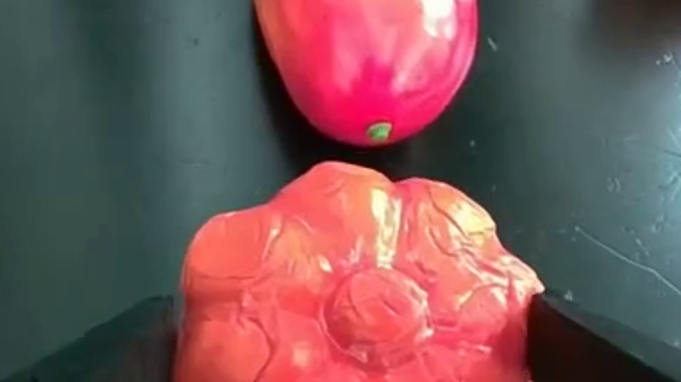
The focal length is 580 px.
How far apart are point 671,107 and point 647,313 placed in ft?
0.268

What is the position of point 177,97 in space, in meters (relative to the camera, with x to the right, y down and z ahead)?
(-0.049, -0.028, 0.174)

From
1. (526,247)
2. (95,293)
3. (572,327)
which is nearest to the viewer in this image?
(572,327)

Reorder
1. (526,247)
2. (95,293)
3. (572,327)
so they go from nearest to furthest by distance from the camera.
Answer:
(572,327)
(95,293)
(526,247)

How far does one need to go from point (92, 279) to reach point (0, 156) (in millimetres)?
46

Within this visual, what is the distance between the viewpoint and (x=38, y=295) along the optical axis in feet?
0.448

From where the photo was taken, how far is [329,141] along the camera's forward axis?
174mm

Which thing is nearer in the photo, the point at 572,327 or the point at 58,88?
the point at 572,327

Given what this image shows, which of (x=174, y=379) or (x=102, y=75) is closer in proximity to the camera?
(x=174, y=379)

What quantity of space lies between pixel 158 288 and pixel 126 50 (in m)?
0.080

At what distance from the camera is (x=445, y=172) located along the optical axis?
177 millimetres

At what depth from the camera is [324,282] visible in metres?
0.097

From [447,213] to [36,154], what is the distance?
11.5 cm

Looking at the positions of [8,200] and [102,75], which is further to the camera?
[102,75]

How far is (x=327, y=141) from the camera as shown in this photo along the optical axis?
174 millimetres

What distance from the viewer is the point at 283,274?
97 mm

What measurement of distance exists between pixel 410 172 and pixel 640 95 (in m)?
0.094

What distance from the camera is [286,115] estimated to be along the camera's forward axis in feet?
0.582

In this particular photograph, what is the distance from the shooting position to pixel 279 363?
92 millimetres

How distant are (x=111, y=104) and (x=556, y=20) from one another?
15.9 centimetres

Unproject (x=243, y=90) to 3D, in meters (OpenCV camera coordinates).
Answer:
(-0.030, -0.031, 0.180)

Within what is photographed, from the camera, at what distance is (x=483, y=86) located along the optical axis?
0.199 meters

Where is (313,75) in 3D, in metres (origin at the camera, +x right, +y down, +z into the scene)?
(-0.007, -0.028, 0.145)
